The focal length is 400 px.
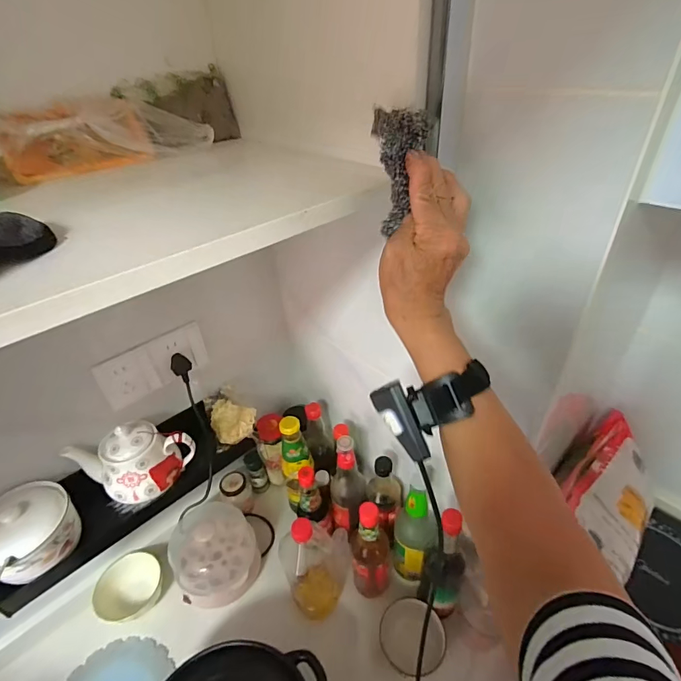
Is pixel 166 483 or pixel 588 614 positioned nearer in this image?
pixel 588 614

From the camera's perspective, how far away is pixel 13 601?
0.521 metres

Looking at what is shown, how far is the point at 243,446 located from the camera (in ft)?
2.282

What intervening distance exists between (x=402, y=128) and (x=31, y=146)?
38.9cm

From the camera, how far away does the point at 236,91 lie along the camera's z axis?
0.548 meters

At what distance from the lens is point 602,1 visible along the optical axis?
31.0cm

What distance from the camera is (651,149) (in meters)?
0.303

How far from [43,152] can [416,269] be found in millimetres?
419

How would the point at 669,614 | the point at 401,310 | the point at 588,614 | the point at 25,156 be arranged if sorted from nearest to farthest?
1. the point at 588,614
2. the point at 401,310
3. the point at 25,156
4. the point at 669,614

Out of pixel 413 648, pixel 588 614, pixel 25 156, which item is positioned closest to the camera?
pixel 588 614

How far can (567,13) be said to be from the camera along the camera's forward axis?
1.062ft

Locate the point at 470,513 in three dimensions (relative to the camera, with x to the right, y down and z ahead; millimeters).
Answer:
(95, 126, 287)

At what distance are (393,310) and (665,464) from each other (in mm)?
970

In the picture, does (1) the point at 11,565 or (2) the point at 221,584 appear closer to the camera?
(1) the point at 11,565

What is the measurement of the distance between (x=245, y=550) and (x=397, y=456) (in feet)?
1.136

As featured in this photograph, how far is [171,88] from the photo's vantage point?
49.9 centimetres

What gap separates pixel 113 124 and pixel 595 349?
85.4cm

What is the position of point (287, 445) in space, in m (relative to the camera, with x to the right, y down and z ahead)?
(-0.101, 0.201, 0.760)

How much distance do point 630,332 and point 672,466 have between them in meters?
0.421

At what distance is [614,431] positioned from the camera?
74.3 centimetres

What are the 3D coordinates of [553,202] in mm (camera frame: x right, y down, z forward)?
(197, -127, 365)

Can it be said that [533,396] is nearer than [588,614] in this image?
No

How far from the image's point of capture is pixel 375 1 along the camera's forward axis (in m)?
0.475
